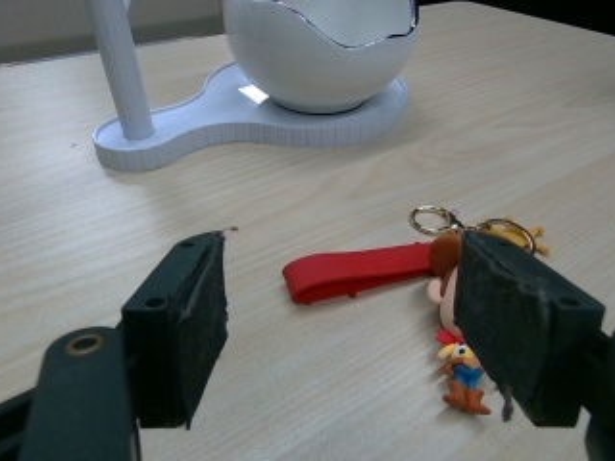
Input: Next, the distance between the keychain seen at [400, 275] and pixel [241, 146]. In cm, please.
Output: around 15.7 cm
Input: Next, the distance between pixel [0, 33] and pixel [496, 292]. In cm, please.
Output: around 173.6 cm
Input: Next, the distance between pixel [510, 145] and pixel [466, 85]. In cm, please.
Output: around 11.5 cm
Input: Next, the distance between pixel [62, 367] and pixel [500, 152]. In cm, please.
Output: around 30.3 cm
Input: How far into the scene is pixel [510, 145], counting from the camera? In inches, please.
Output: around 12.0 in
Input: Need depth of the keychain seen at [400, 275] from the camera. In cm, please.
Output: around 19.4 cm
